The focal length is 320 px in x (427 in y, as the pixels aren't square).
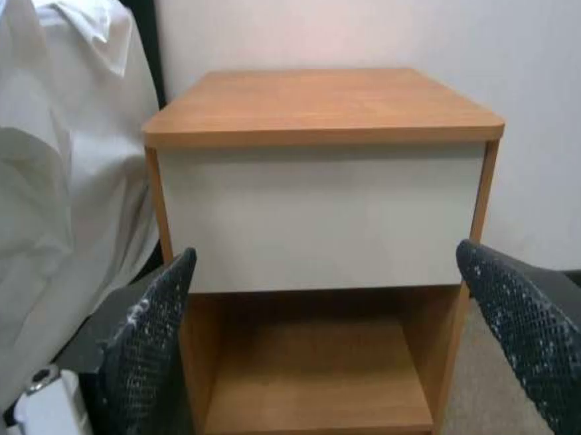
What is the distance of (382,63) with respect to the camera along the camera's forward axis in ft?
2.071

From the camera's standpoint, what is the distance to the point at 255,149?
14.02 inches

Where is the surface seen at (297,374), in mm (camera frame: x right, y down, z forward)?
(15, 219, 595)

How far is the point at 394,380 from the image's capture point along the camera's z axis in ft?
1.899

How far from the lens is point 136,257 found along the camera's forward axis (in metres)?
0.439

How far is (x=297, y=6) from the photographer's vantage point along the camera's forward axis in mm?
602

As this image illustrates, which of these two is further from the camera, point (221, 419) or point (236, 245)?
point (221, 419)

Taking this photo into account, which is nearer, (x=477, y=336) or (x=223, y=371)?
(x=223, y=371)

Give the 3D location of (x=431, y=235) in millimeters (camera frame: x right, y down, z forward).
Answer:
(176, 17, 394)

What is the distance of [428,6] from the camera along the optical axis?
0.600 meters

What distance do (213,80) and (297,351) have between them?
1.339 ft

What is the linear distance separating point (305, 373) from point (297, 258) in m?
0.263

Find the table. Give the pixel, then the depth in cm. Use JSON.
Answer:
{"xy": [321, 183], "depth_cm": 37.2}

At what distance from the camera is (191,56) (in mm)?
634

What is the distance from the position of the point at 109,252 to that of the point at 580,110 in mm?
897

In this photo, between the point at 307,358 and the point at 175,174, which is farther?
the point at 307,358

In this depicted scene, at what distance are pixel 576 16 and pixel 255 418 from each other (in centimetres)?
81.6

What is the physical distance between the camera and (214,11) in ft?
1.989
